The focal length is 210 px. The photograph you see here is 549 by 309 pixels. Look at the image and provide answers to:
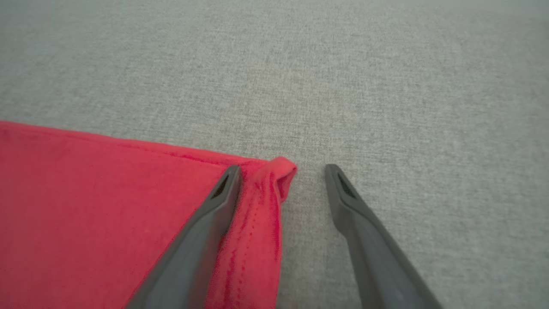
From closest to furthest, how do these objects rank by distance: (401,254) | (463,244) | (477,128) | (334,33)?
(401,254) → (463,244) → (477,128) → (334,33)

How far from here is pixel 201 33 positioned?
0.502ft

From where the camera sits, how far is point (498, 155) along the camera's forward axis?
10.4 cm

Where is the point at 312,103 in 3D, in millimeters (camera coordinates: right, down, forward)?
(22, -28, 120)

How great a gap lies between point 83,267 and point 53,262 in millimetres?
14

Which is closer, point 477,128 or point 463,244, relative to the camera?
point 463,244

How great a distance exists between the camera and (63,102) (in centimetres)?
12.4

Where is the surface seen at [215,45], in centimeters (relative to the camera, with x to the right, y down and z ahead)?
(-4.0, -7.4, 14.5)

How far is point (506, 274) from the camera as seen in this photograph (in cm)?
8.1

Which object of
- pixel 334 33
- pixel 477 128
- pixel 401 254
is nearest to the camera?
pixel 401 254

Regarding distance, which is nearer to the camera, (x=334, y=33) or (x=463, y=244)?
(x=463, y=244)

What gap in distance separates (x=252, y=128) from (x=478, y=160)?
0.12 meters

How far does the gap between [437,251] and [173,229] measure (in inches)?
4.28

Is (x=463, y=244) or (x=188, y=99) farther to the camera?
(x=188, y=99)

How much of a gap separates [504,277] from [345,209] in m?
0.07

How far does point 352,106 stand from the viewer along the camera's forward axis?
118mm

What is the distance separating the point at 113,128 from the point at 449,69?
20.5cm

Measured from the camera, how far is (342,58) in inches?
5.41

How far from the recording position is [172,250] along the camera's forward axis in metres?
0.06

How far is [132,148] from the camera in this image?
10.6 centimetres

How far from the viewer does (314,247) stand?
0.09 m

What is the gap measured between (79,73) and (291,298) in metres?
0.18

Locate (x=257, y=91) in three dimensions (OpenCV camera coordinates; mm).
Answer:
(-10, -36, 124)
